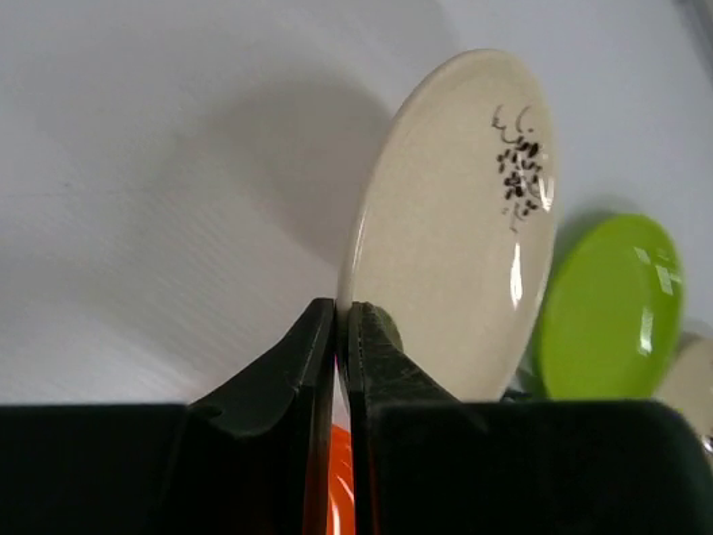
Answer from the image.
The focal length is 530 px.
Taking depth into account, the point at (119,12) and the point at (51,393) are 16 cm apart.
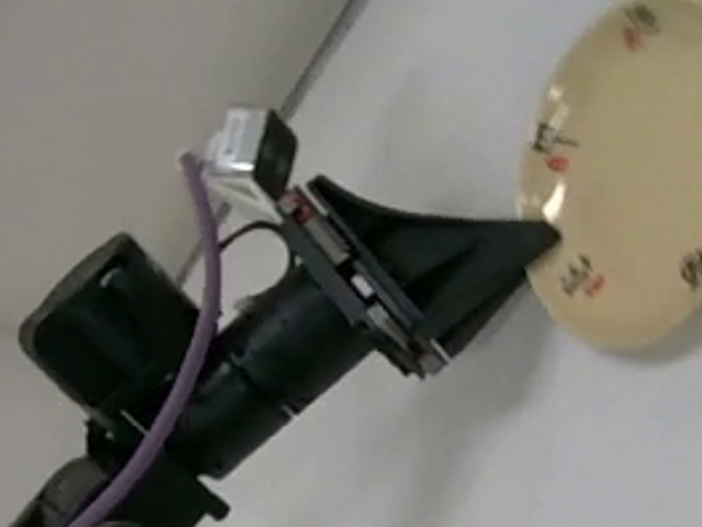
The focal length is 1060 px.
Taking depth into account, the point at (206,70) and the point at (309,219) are 37 cm apart.
